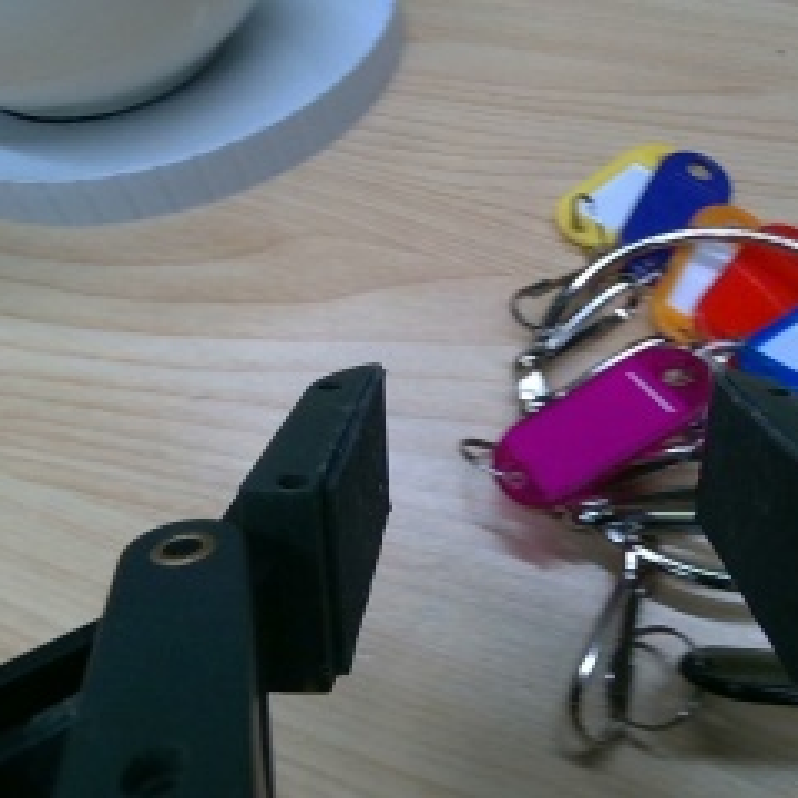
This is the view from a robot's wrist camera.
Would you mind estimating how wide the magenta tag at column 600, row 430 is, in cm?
approximately 2 cm
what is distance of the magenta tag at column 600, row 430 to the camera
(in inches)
approximately 6 in
